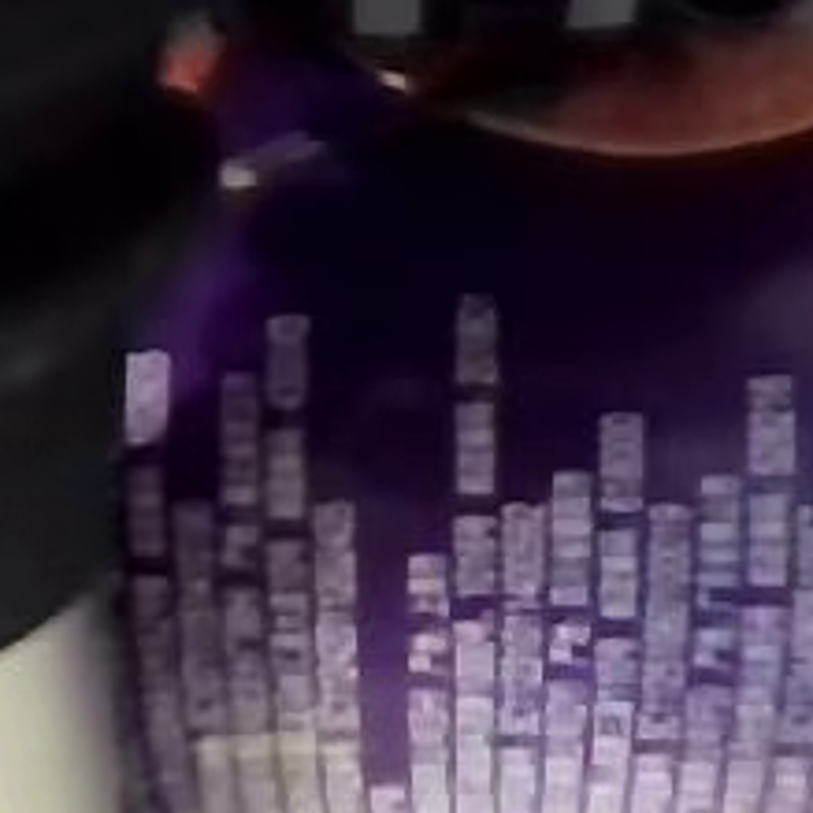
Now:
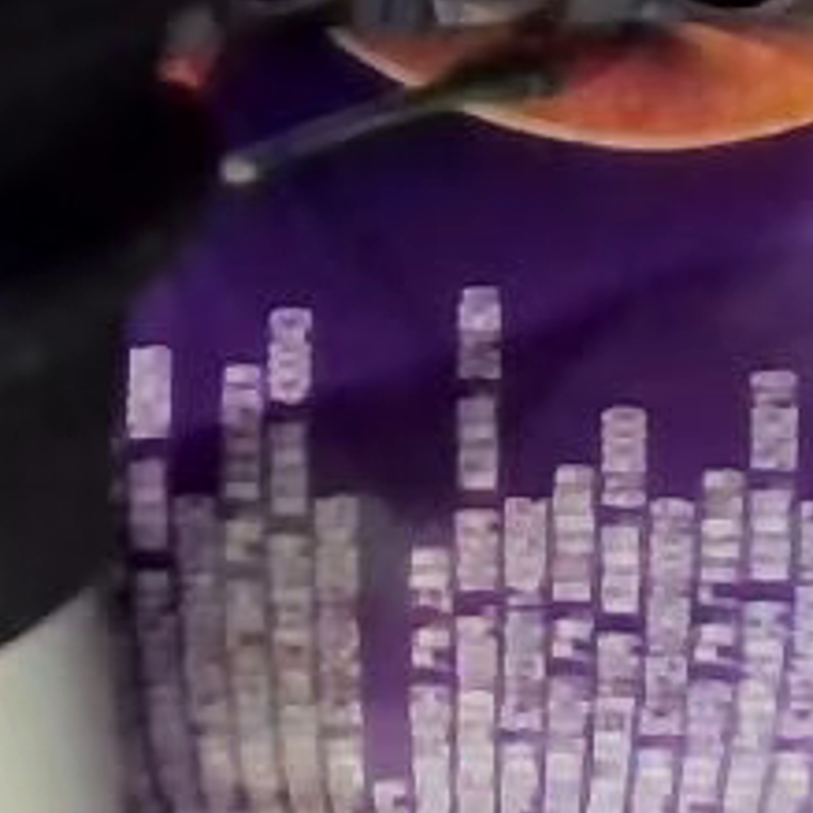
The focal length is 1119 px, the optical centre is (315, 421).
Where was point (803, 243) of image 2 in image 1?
moved
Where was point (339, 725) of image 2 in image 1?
moved
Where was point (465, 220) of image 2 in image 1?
moved
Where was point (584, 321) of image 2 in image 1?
moved
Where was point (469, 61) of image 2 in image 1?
on the gripper
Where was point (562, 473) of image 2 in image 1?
moved
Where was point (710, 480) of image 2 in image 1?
moved
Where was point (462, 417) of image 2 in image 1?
moved
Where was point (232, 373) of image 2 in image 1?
moved
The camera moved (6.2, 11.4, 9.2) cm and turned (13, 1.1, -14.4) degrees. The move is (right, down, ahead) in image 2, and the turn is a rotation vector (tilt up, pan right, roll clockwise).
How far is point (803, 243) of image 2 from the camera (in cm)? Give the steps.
In image 1: it moved, so can't triangulate
Estimated depth ≈ 7.5 cm
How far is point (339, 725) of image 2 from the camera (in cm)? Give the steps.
In image 1: it moved, so can't triangulate
Estimated depth ≈ 8.2 cm
